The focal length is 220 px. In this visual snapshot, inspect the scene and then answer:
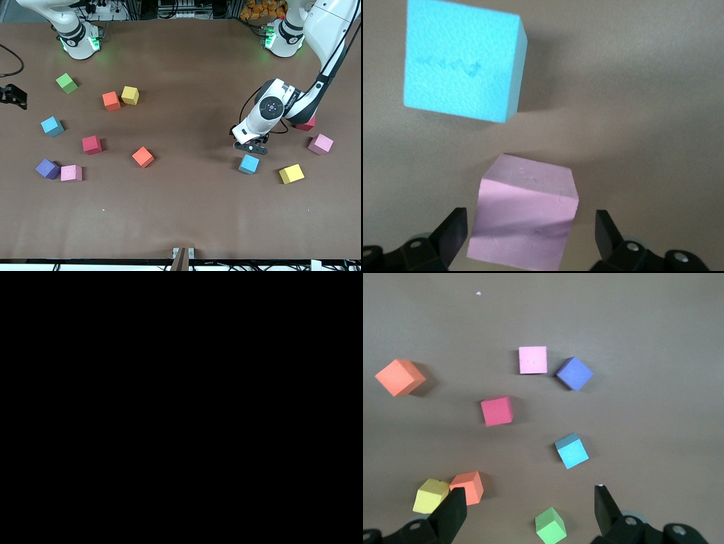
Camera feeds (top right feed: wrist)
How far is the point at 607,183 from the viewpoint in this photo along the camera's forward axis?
7.78 inches

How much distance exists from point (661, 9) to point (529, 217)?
183mm

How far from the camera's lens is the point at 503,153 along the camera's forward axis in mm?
191

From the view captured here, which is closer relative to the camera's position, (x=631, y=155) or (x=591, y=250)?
(x=631, y=155)

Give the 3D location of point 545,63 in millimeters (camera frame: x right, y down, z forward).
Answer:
(0, -61, 176)

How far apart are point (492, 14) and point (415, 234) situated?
209mm

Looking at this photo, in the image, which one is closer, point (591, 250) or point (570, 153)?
point (570, 153)

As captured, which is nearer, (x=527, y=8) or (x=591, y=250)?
(x=527, y=8)

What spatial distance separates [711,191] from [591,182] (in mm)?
111

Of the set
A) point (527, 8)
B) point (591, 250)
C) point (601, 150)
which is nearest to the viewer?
point (527, 8)

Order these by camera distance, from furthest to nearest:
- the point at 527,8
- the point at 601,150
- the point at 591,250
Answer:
the point at 591,250, the point at 601,150, the point at 527,8

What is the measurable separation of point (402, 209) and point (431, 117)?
0.095 m

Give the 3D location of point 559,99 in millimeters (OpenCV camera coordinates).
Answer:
(12, -32, 182)

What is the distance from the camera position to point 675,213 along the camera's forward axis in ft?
0.669

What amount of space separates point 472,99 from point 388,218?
0.168m

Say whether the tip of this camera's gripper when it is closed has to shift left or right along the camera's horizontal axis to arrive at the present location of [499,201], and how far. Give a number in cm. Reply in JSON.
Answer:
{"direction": "left", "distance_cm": 1.9}

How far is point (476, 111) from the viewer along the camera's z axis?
0.124 meters

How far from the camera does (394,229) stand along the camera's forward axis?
0.209m

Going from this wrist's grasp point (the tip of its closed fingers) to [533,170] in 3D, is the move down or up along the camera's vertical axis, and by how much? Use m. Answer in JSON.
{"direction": "up", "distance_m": 0.037}

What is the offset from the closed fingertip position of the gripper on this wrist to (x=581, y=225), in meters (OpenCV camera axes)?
(0.045, 0.021, 0.043)

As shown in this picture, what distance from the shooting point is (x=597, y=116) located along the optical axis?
0.608 feet

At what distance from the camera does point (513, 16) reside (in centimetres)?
11.4

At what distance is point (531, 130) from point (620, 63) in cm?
9.1

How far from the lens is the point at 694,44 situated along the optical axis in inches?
6.81

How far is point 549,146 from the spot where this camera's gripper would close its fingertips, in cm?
6.3

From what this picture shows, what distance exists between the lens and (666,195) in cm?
20.0

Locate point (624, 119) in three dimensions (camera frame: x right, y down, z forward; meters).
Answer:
(0.067, -0.016, 0.186)
